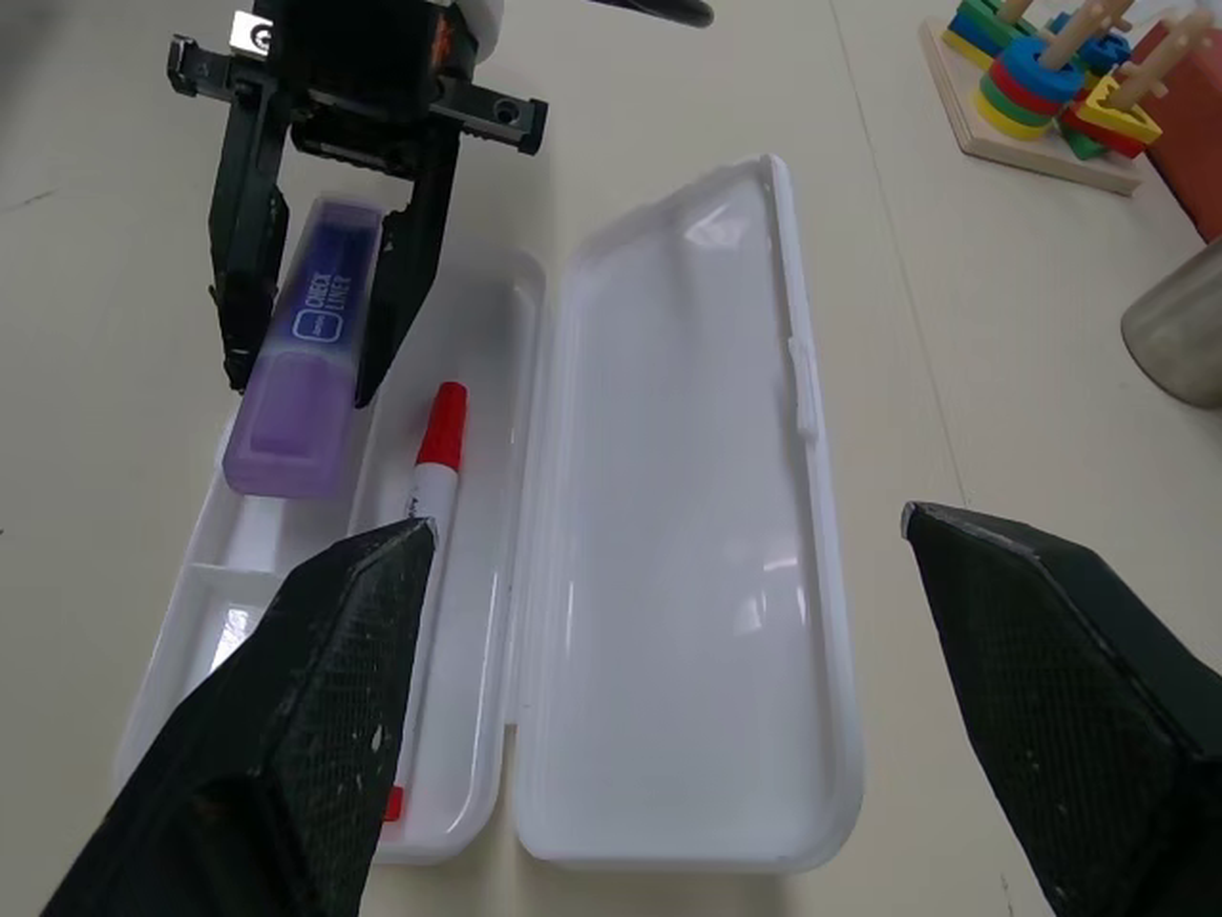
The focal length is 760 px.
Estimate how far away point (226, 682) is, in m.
0.064
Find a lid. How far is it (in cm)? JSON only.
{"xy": [690, 736], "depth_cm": 17.0}
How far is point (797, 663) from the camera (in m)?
0.158
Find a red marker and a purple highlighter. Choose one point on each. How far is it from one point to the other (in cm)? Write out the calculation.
Red marker: at (440, 459), depth ≈ 23.3 cm
Purple highlighter: at (287, 449), depth ≈ 18.3 cm
Gap in the image plane ≈ 2.7 cm
Depth gap = 23.3 - 18.3 = 5.0 cm
Total distance = √(gap in the image plane² + depth gap²) = √(2.7² + 5.0²) = 5.7 cm
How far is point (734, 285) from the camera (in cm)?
21.2
